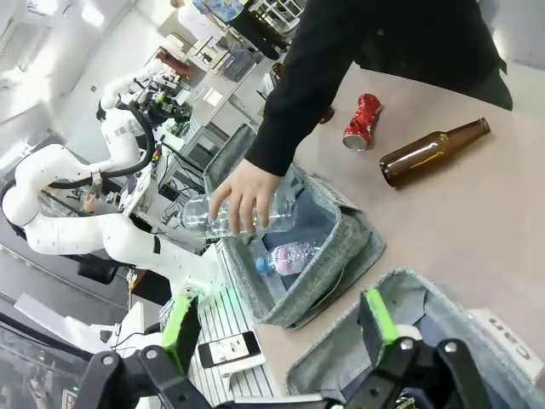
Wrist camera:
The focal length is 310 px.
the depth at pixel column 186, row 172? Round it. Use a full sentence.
The distance from the camera to pixel column 186, row 172 is 2.27 m.

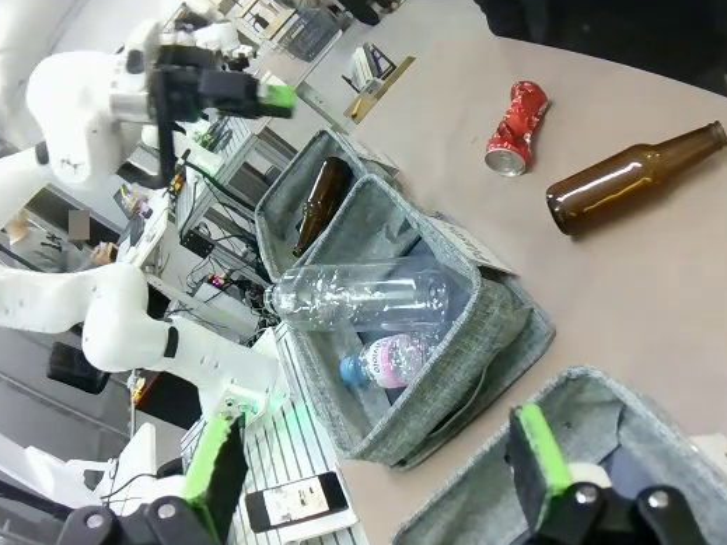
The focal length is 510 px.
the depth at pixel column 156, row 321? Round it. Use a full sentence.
The distance from the camera to pixel column 156, row 321 is 0.90 m.

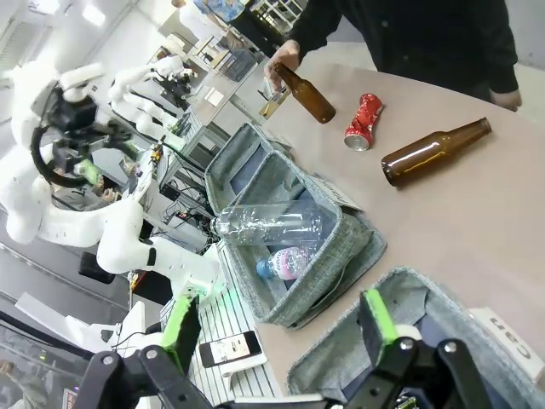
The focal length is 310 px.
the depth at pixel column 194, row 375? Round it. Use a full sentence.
The distance from the camera to pixel column 194, row 375 is 0.83 m.

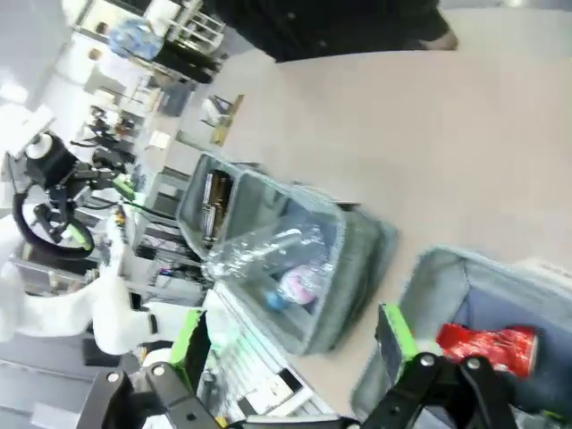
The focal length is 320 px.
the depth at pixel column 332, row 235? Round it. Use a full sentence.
The distance from the camera to pixel column 332, row 235 is 0.52 m.

